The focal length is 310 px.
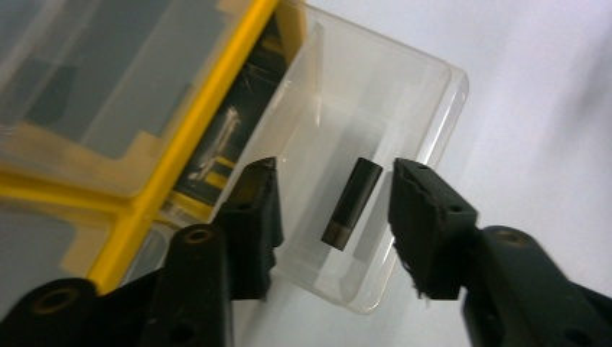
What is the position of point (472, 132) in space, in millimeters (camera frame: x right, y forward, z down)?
(127, 238, -32)

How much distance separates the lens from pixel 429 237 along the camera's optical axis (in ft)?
0.25

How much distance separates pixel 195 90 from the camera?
12.7 cm

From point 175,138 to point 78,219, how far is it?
4.3 cm

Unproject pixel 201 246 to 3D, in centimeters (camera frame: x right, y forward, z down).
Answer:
(-2.3, 6.9, 1.6)

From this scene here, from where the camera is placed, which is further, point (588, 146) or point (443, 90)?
point (588, 146)

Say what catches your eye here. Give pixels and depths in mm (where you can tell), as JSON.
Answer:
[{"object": "clear drawer", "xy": [425, 109]}, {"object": "dark cylinder", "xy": [354, 203], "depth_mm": 198}]

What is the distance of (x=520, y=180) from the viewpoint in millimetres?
228

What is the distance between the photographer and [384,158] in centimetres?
23.8

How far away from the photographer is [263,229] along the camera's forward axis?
0.261ft

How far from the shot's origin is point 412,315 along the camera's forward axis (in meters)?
0.21

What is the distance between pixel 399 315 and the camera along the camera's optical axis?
8.40 inches

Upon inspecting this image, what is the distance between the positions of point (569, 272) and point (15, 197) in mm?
292

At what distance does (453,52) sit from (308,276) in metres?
0.21

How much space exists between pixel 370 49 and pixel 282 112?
0.177 feet

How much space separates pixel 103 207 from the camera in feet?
0.34

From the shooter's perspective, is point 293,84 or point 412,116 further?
point 412,116
